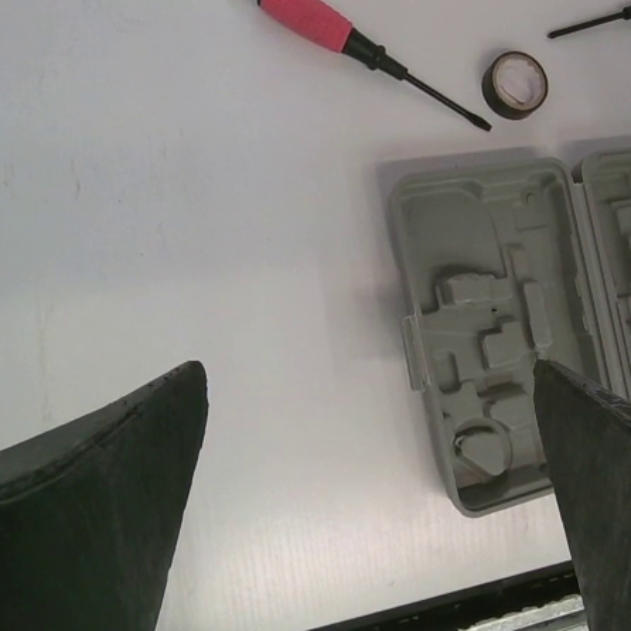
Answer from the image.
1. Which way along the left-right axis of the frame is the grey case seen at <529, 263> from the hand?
right
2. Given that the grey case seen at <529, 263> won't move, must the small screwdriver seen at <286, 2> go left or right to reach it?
right
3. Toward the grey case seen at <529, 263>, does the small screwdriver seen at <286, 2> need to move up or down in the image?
down
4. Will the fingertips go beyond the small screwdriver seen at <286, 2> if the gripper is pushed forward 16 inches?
yep
